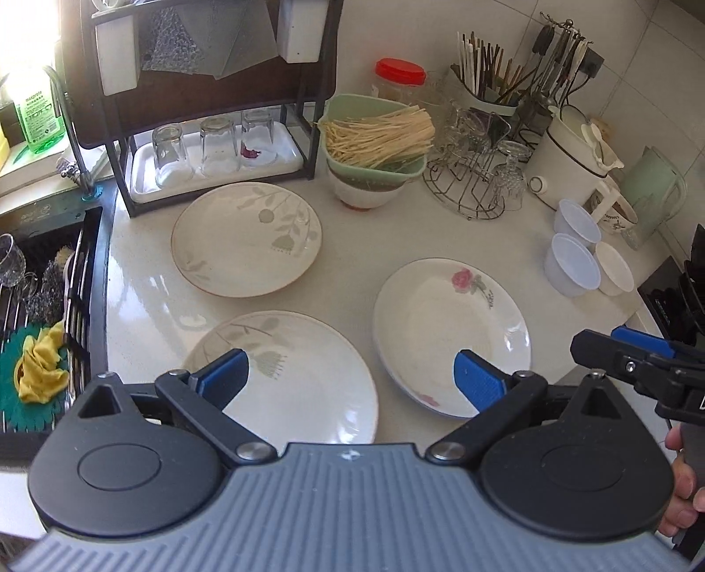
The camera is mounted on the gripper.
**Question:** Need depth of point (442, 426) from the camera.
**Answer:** It's about 31.4 centimeters away.

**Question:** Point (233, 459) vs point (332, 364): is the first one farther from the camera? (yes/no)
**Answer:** No.

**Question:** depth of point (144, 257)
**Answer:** Close to 36.3 centimeters.

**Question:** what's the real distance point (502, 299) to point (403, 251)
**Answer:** Roughly 15.1 centimeters.

